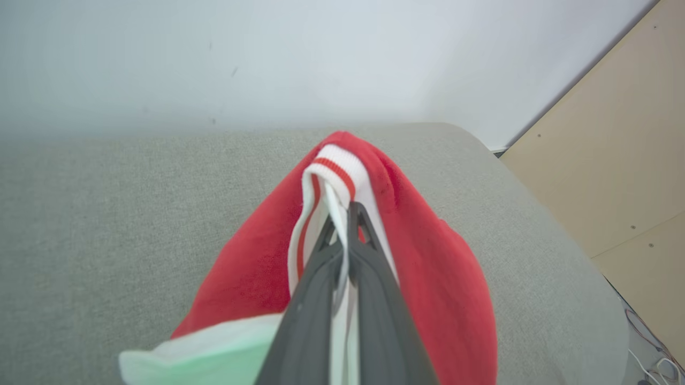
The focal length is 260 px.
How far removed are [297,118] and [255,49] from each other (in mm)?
156

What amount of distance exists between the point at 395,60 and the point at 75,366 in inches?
24.10

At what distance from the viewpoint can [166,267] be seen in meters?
0.18

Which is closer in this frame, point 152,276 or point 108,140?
point 152,276

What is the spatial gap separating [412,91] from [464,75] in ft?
0.48

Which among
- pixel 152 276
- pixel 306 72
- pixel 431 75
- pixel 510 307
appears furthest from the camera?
pixel 431 75

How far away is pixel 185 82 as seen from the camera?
0.37 metres

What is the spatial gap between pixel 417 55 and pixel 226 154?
1.532ft

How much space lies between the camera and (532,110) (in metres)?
0.87

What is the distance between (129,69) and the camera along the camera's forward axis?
1.061 ft

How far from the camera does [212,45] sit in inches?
13.92

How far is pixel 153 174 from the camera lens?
235 millimetres

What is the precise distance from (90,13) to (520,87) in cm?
95.1

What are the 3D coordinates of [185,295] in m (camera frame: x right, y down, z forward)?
(-0.109, 0.063, 0.177)

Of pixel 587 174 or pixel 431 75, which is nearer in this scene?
pixel 431 75

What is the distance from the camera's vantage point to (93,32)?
0.28 meters

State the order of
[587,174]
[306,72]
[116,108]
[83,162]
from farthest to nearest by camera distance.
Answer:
[587,174] > [306,72] > [116,108] > [83,162]

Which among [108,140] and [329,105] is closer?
[108,140]

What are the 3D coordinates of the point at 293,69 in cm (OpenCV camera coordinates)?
(-8.3, -23.1, 44.0)

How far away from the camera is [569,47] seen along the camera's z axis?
0.70 m

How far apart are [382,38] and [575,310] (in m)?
0.53

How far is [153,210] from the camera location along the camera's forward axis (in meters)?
0.21

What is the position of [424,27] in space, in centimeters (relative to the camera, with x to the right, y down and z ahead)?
(16.0, -34.7, 49.5)
